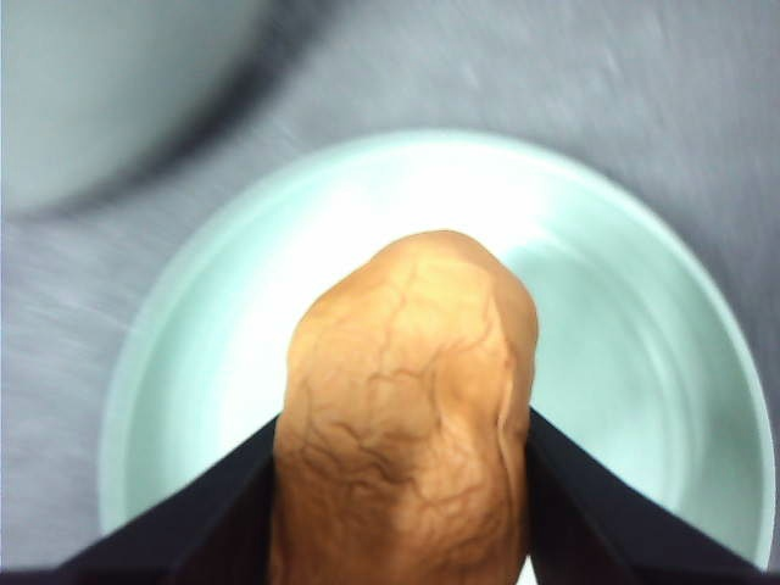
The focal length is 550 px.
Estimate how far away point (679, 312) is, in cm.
16.1
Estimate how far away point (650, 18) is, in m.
0.20
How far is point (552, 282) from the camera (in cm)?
18.2
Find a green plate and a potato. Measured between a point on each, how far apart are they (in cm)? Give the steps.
Green plate: pixel (648, 380), depth ~ 16.7 cm
Potato: pixel (399, 456), depth ~ 7.9 cm
Difference in the image plane ~ 7.5 cm
Depth difference = 16.7 - 7.9 = 8.8 cm
Distance = sqrt(difference in the image plane**2 + depth difference**2) = sqrt(7.5**2 + 8.8**2) = 11.6 cm
